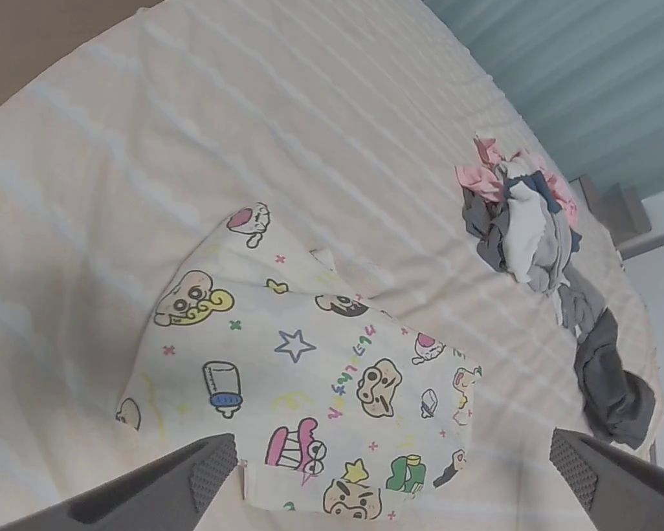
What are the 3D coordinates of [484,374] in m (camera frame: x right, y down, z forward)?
(0.208, 0.153, 0.420)

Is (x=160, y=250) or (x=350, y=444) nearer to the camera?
(x=350, y=444)

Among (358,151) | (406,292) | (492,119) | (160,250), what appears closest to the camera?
(160,250)

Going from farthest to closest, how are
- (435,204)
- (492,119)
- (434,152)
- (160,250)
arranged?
(492,119) → (434,152) → (435,204) → (160,250)

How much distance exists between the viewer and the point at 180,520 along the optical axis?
2.61 inches

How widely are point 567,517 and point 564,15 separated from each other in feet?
5.092

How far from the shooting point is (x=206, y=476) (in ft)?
0.267

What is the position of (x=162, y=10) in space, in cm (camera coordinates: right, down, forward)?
(-21.8, -30.8, 33.7)

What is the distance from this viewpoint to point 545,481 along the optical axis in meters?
0.420

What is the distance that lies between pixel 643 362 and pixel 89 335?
4.821 feet

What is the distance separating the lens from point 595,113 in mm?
1159

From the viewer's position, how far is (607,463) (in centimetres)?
5.5

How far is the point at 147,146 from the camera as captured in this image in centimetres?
27.5

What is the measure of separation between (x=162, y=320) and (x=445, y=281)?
1.142ft

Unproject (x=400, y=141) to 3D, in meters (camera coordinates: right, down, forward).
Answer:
(0.104, -0.195, 0.502)

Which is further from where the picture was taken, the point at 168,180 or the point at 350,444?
the point at 168,180

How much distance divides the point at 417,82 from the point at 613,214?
1.707 metres

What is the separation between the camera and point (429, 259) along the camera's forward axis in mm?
436

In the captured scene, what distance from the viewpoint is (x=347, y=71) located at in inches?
19.38

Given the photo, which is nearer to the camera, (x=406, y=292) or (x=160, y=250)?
(x=160, y=250)

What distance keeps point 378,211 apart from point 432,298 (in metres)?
0.129

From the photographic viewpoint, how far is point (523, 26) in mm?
980

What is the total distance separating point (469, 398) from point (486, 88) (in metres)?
0.993
